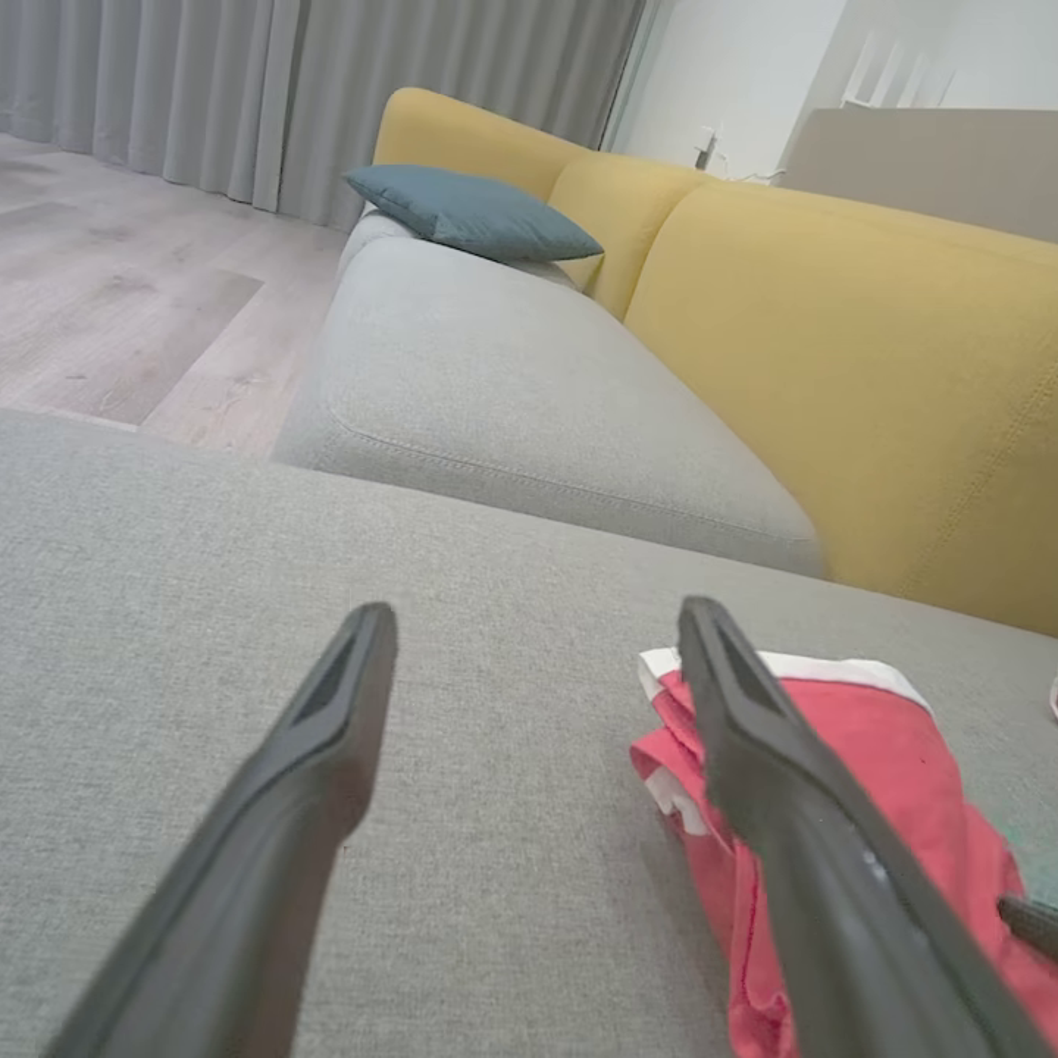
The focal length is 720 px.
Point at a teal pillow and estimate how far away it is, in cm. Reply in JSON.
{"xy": [463, 210], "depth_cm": 159.6}
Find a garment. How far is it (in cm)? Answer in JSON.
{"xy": [855, 695], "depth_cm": 26.9}
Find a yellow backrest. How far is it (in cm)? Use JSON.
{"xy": [979, 387], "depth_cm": 67.3}
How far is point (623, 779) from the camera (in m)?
0.28
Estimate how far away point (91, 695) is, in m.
0.24
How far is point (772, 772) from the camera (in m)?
0.07
